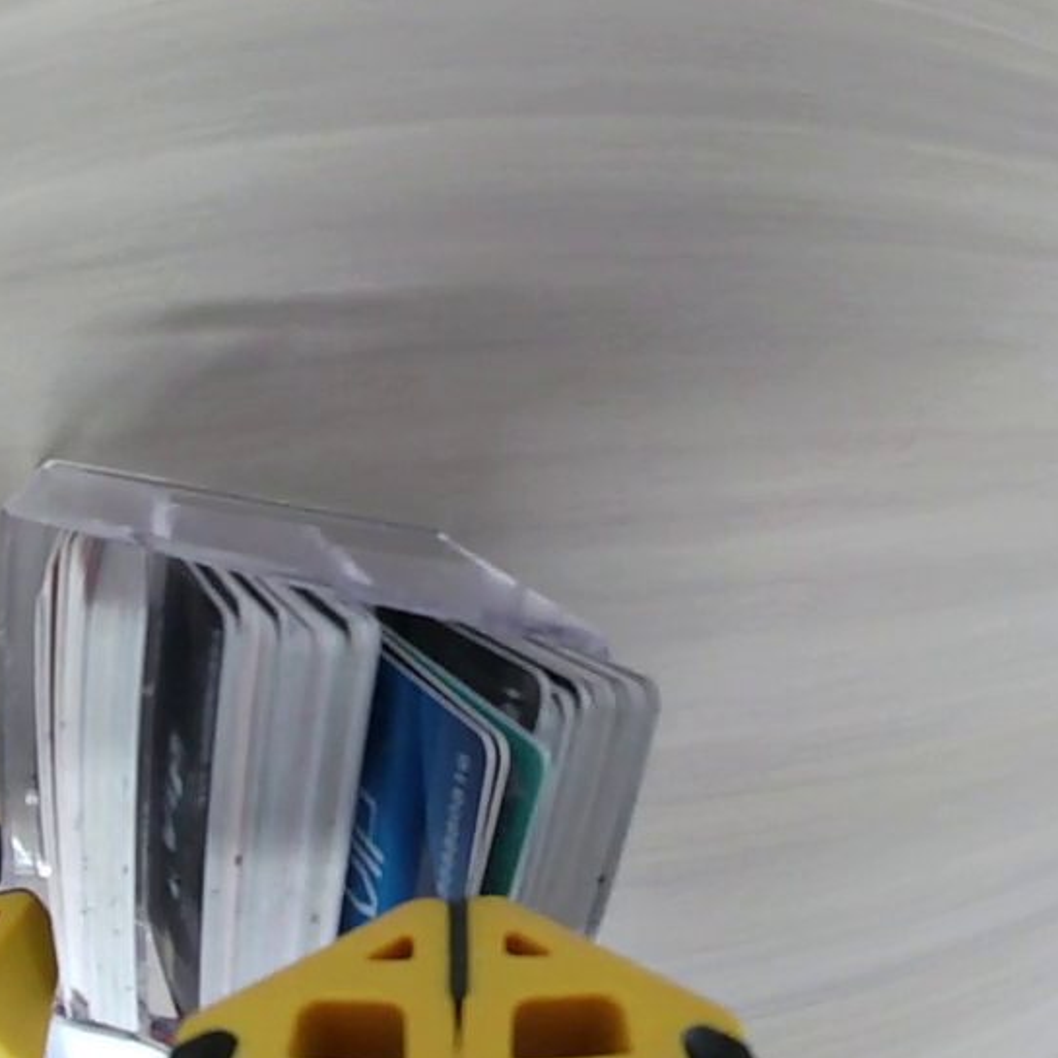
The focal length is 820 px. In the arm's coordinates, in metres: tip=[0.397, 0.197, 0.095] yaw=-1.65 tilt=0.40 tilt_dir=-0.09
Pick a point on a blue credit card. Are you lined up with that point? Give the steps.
Blue credit card: at (391, 802)
Spot straight below the gripper: (480, 730)
Offset right in the picture ≈ -0.011 m
Offset up in the picture ≈ 0.016 m (measured parallel to the ground, though from here the point appears below the landing spot)
Picture right, in the arm's axes = (cos(yaw), sin(yaw)) = (cos(-1.65), sin(-1.65)) = (-0.079, -0.997)
Picture up, in the arm's axes = (-sin(yaw), cos(yaw)) = (0.997, -0.079)
Move = offset right * picture right + offset up * picture up = -0.011 * (-0.079, -0.997) + 0.016 * (0.997, -0.079) = (0.017, 0.010) m
Goal = tip + move = (0.397, 0.197) + (0.017, 0.010) = (0.414, 0.207) m
Distance to move = sqrt(0.017^2 + 0.010^2) = 0.01972 m
Lined up (within 0.02 m)? 0.01972 < 0.02, so yes
